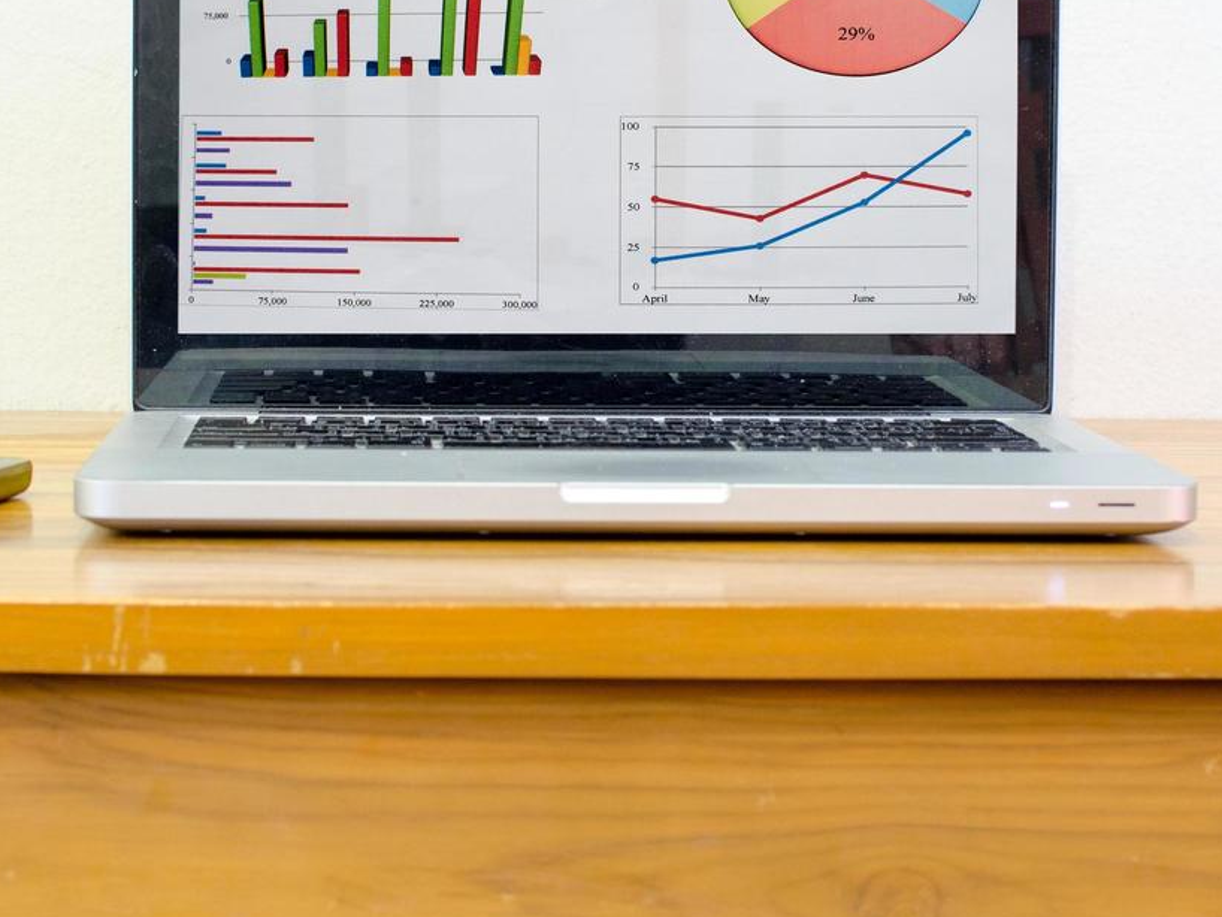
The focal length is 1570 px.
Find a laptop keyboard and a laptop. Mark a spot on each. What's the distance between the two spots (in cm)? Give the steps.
Laptop keyboard: pixel (595, 433), depth ≈ 50.5 cm
Laptop: pixel (596, 173), depth ≈ 57.0 cm
Gap in the image plane ≈ 8.9 cm
Depth gap = 57.0 - 50.5 = 6.5 cm
Distance = √(gap in the image plane² + depth gap²) = √(8.9² + 6.5²) = 11.0 cm
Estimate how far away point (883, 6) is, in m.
0.57
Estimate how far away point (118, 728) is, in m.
0.38
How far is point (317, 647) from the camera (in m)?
0.37
